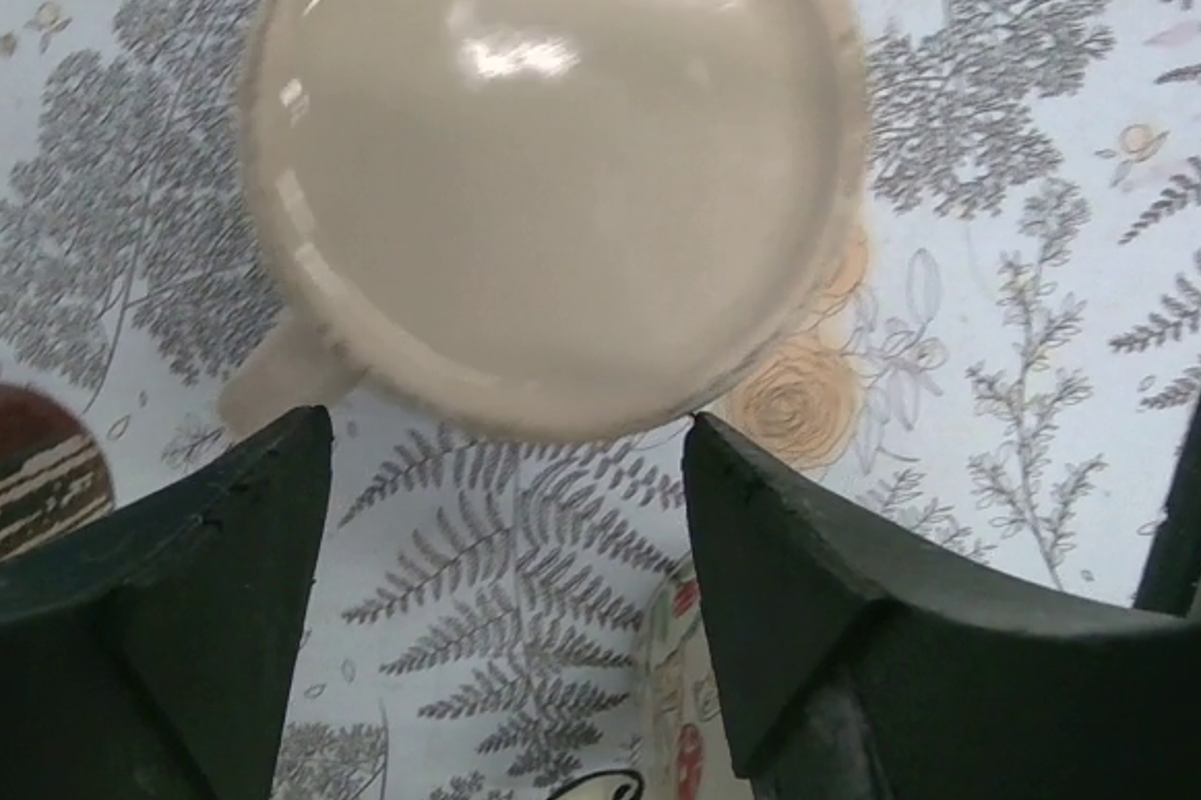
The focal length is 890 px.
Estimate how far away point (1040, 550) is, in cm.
25.4
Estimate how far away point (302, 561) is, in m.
0.133
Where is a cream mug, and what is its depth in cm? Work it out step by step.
Position in the image: (550, 104)
Endpoints: (240, 122), (864, 131)
Size in the image = √((864 − 240)² + (131 − 122)²) = 624 px
Physical size ≈ 7.1 cm
Depth = focal length × physical size ÷ size in the image = 890 × 7.1 ÷ 624 = 10.1 cm
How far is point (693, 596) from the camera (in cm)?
23.3
